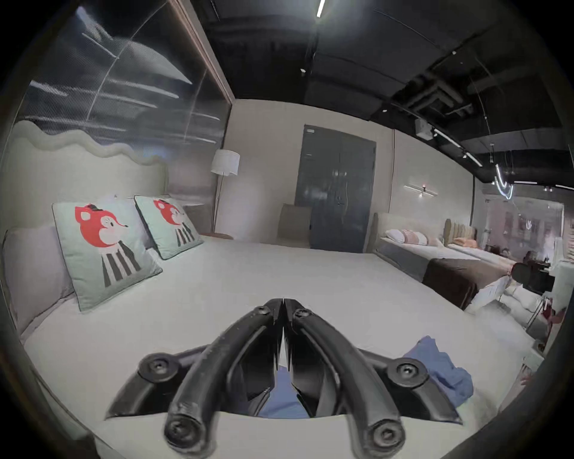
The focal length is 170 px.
Prompt: Ranking the spot at pixel <352, 110> and the spot at pixel <376, 300> by distance from the camera, which comes out farther? Answer in a sentence.
Response: The spot at pixel <352, 110> is the farther one.

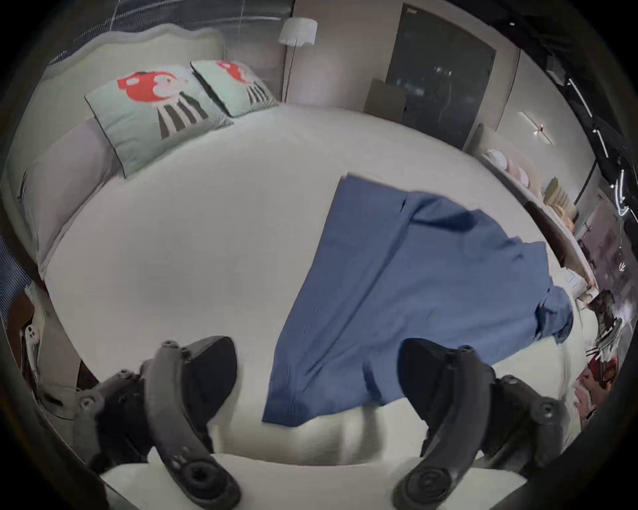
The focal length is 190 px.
Prompt: Ranking the spot at pixel <420, 233> and the spot at pixel <371, 286> by distance from the camera, which comes out farther? Answer in a sentence.
Response: The spot at pixel <420, 233> is the farther one.

